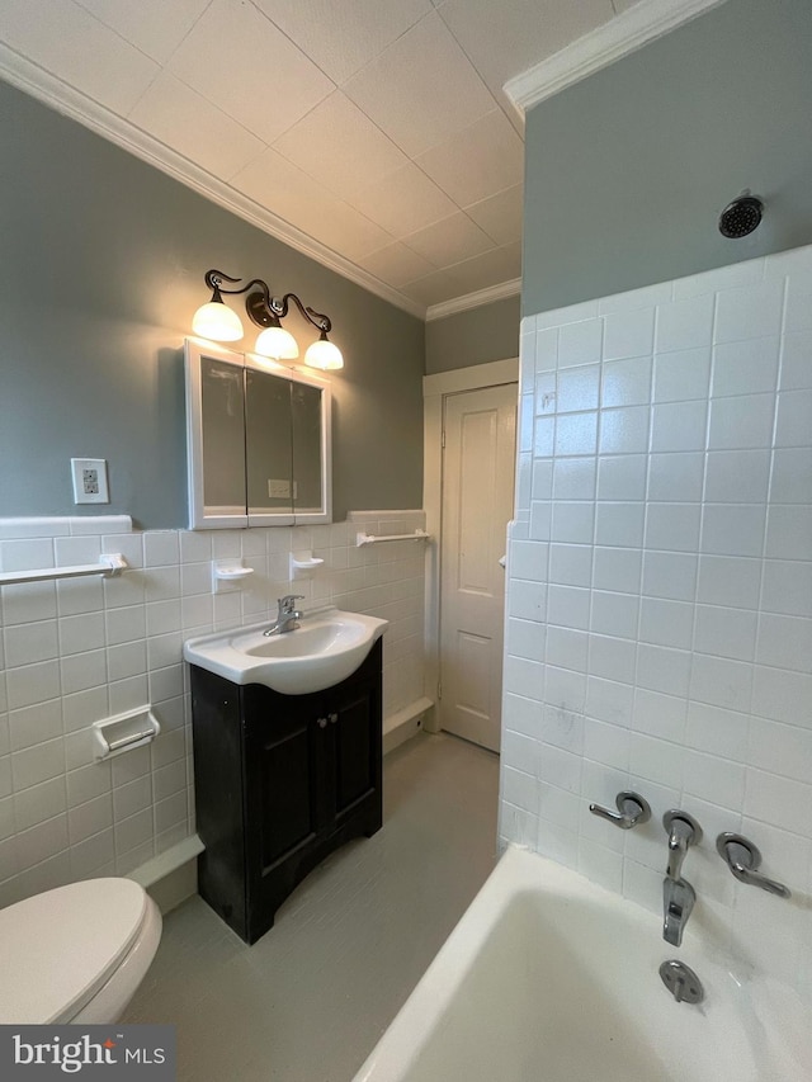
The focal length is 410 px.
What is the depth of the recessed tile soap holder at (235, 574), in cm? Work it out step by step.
Edges: (211, 572), (254, 572)
Actual span ~ 15.5 cm
Span in the image = 254 - 211 = 43 px
Distance from the camera = focal length * actual span / span in the image = 410 * 15.5 / 43 = 147.8 cm
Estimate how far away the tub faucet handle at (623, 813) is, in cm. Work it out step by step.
Edges: (588, 809), (650, 809)
Actual span ~ 14.5 cm
Span in the image = 650 - 588 = 62 px
Distance from the camera = focal length * actual span / span in the image = 410 * 14.5 / 62 = 95.9 cm
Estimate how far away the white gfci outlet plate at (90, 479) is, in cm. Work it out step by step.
Edges: (90, 458), (90, 505)
Actual span ~ 13.4 cm
Span in the image = 505 - 458 = 47 px
Distance from the camera = focal length * actual span / span in the image = 410 * 13.4 / 47 = 116.9 cm
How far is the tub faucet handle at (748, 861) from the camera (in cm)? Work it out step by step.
Edges: (730, 832), (780, 897)
Actual span ~ 16.8 cm
Span in the image = sqrt((780 - 730)**2 + (897 - 832)**2) = 82 px
Distance from the camera = focal length * actual span / span in the image = 410 * 16.8 / 82 = 84.0 cm
